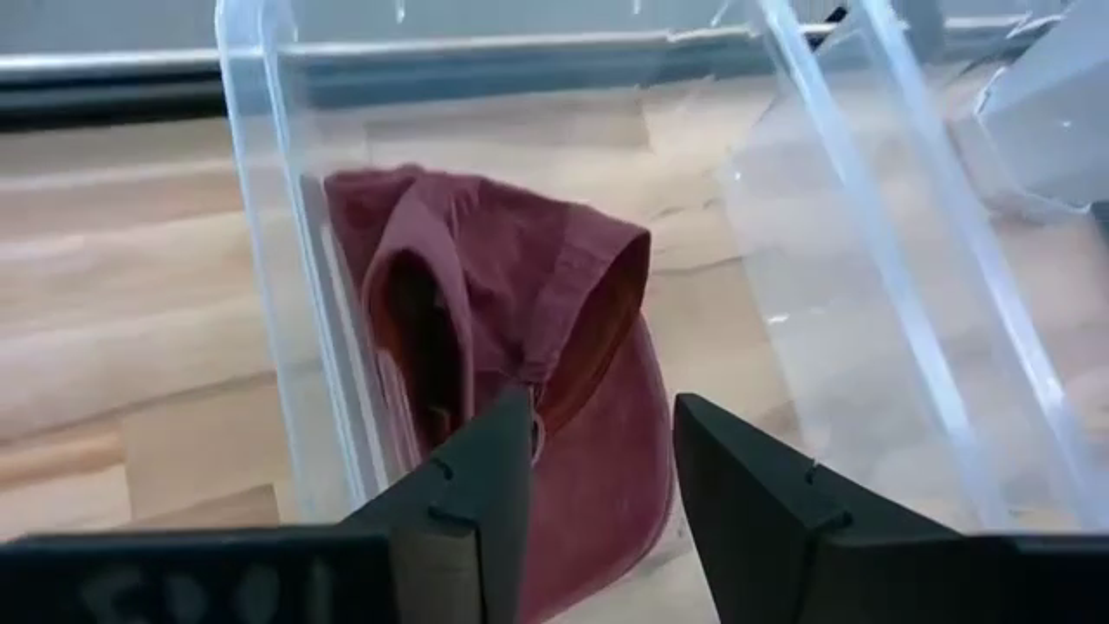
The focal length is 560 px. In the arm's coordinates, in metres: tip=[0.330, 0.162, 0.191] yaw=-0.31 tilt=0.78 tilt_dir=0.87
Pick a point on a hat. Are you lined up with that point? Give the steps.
Hat: pixel (503, 354)
Going straight down, the gripper lands at: (450, 480)
Error right in the image ≈ 0.003 m
Error up in the image ≈ 0.041 m
Image right, in the arm's axes = (cos(yaw), sin(yaw)) = (cos(-0.31), sin(-0.31)) = (0.952, -0.305)
Image up, in the arm's axes = (-sin(yaw), cos(yaw)) = (0.305, 0.952)
Move = error right * image right + error up * image up = 0.003 * (0.952, -0.305) + 0.041 * (0.305, 0.952) = (0.015, 0.038) m
Target = tip + move = (0.330, 0.162) + (0.015, 0.038) = (0.345, 0.200) m
Distance to move = sqrt(0.015^2 + 0.038^2) = 0.041 m
Lined up (within 0.02 m)? 0.041 >= 0.02, so no
